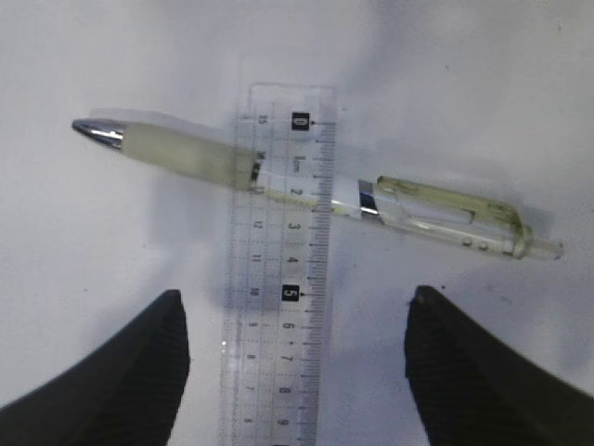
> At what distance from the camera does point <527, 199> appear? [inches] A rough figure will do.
6 inches.
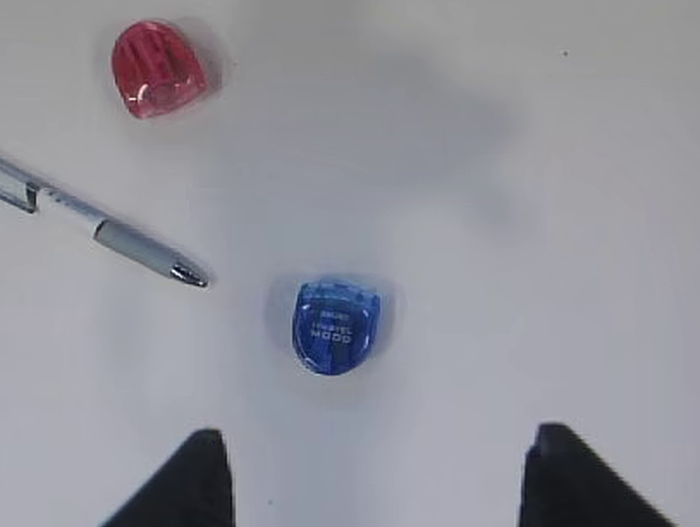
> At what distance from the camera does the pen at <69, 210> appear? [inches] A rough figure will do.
16 inches.
